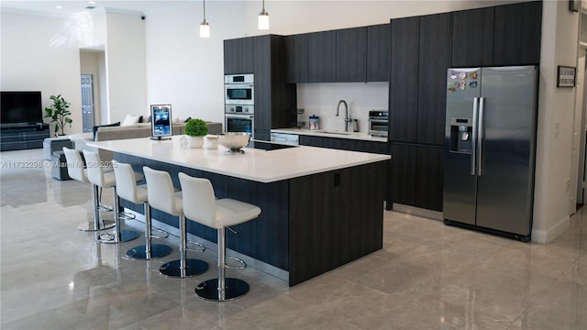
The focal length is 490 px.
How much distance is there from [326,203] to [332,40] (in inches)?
135

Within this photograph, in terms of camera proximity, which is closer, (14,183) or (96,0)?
(14,183)

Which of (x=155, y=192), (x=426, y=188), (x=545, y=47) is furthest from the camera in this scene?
(x=426, y=188)

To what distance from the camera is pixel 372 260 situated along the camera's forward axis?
4.37m

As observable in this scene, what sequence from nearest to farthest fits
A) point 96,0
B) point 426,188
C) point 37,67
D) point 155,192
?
point 155,192 → point 426,188 → point 96,0 → point 37,67

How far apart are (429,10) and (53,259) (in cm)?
509

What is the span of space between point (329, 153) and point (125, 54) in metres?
9.02

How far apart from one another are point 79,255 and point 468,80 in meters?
4.19

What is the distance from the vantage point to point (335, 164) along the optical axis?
3986 millimetres

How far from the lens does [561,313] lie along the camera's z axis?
3340 mm

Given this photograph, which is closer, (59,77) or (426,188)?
(426,188)

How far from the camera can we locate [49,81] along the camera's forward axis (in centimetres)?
1266

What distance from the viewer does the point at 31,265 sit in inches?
168

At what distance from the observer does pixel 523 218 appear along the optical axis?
485 centimetres

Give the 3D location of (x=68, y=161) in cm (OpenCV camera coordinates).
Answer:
(-238, -3, 517)

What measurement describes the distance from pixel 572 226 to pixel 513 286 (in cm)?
219

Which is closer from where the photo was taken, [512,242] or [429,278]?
[429,278]

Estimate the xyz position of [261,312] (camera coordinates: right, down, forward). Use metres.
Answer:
(-0.22, 1.01, 3.35)

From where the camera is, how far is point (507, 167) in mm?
4879

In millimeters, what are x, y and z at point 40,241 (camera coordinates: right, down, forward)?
(-2541, 770, 4918)

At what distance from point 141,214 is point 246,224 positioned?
2035mm

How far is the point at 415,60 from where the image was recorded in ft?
18.6

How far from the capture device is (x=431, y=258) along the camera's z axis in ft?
14.6
